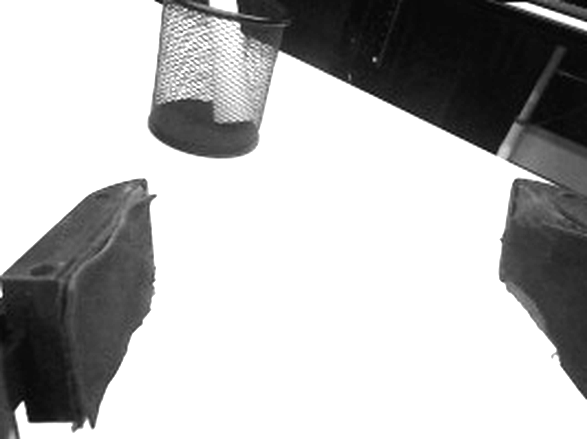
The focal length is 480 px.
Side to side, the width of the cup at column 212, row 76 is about 7.5 centimeters.
